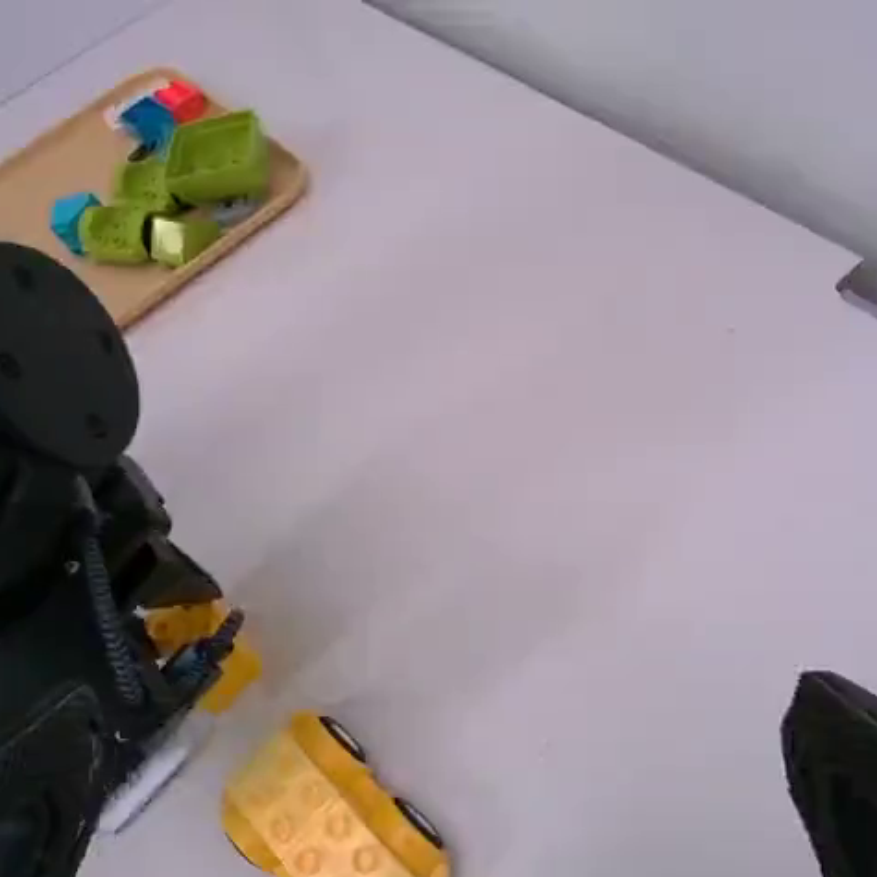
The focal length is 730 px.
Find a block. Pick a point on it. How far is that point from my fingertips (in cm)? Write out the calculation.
Where the fingertips would meet: pixel (446, 717), depth ~ 9.5 cm
Block: pixel (67, 211), depth ~ 52.9 cm
Ahead = object depth - fingertip depth = 52.9 - 9.5 = 43.4 cm
Right of the fingertips ~ -27.6 cm
Down from the fingertips ~ -21.2 cm
Straight-line distance = sqrt(ahead**2 + right**2 + down**2) = sqrt(43.4**2 + (-27.6)**2 + (-21.2)**2) = 55.6 cm
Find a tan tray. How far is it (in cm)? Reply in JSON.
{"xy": [72, 157], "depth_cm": 62.2}
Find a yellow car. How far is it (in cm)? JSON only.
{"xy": [311, 816], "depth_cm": 28.0}
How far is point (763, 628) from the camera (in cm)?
31.7
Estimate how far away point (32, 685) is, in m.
0.24
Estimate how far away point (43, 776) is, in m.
0.08
